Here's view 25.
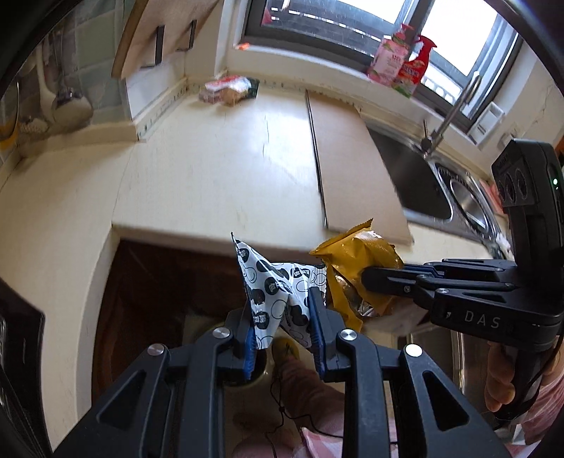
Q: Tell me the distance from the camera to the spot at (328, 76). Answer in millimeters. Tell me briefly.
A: The depth at the spot at (328, 76) is 507 mm.
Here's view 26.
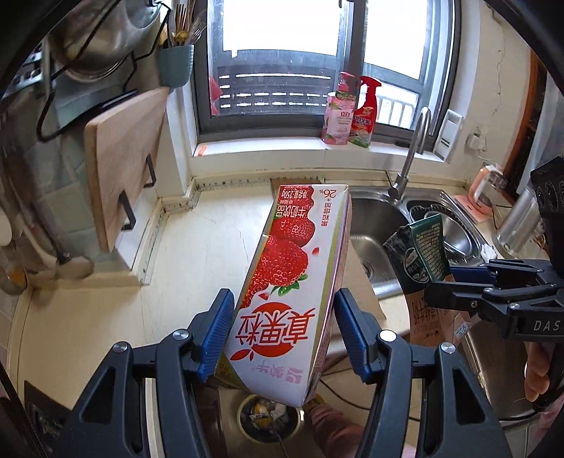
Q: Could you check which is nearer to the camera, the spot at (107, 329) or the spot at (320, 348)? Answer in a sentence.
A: Between the spot at (107, 329) and the spot at (320, 348), the one more in the foreground is the spot at (320, 348).
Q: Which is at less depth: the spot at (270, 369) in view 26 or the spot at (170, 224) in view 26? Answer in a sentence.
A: Between the spot at (270, 369) in view 26 and the spot at (170, 224) in view 26, the one closer to the camera is the spot at (270, 369) in view 26.
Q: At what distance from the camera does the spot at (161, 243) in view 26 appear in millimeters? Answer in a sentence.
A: The depth at the spot at (161, 243) in view 26 is 498 mm.
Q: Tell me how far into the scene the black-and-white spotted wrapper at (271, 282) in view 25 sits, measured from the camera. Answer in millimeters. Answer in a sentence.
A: In camera coordinates, the black-and-white spotted wrapper at (271, 282) in view 25 has a depth of 94 mm.
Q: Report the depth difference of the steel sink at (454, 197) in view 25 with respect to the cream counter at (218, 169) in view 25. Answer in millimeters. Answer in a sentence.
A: The steel sink at (454, 197) in view 25 is farther from the camera than the cream counter at (218, 169) in view 25 by 187 mm.
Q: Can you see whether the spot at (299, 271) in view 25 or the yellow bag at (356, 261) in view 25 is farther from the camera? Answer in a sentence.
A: Of the spot at (299, 271) in view 25 and the yellow bag at (356, 261) in view 25, the one farther from the camera is the yellow bag at (356, 261) in view 25.
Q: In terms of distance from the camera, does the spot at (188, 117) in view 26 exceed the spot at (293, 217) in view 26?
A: Yes
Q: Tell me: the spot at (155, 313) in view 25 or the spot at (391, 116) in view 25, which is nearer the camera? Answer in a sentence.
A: Out of the spot at (155, 313) in view 25 and the spot at (391, 116) in view 25, closest to the camera is the spot at (155, 313) in view 25.
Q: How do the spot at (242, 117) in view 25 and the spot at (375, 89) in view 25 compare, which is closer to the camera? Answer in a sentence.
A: Comparing the spot at (242, 117) in view 25 and the spot at (375, 89) in view 25, the smaller distance from the camera belongs to the spot at (242, 117) in view 25.
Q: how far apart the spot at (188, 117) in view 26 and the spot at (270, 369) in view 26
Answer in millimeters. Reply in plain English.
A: Straight-line distance, the spot at (188, 117) in view 26 to the spot at (270, 369) in view 26: 677 mm.
